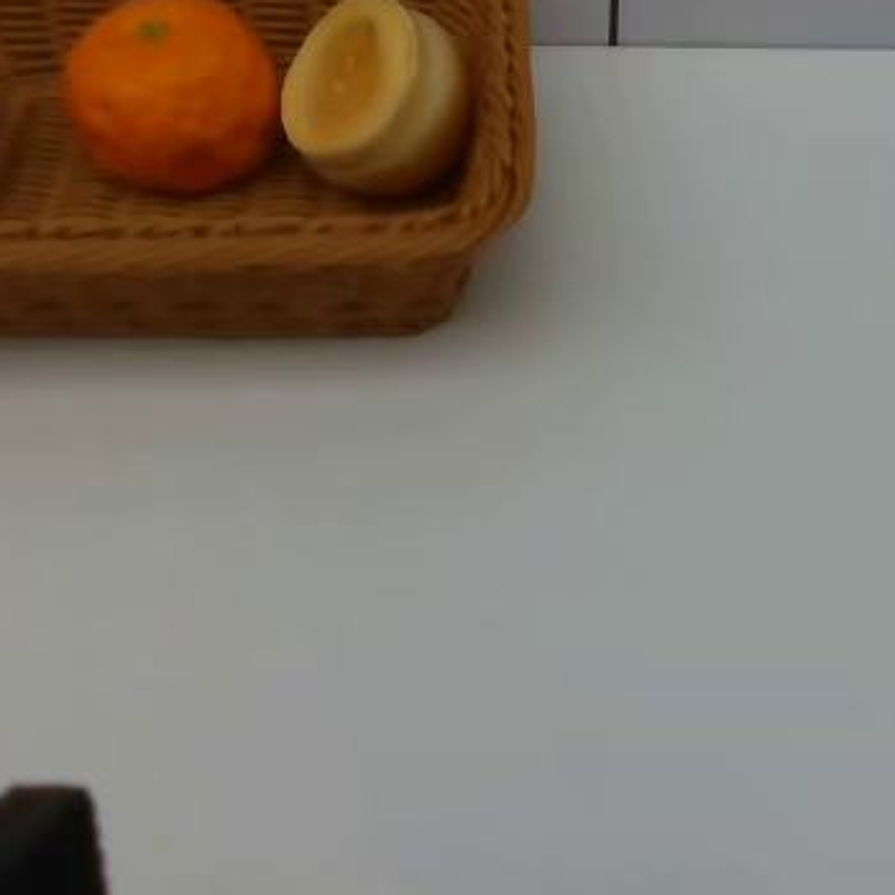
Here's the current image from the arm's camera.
Relative to my fingertips, how far to the side is the orange-tan basket at (210, 280)? Round it.
Answer: Probably 6 inches left.
Camera-to-orange-tan basket at (210, 280) range? Round it.
Answer: About 20 inches.
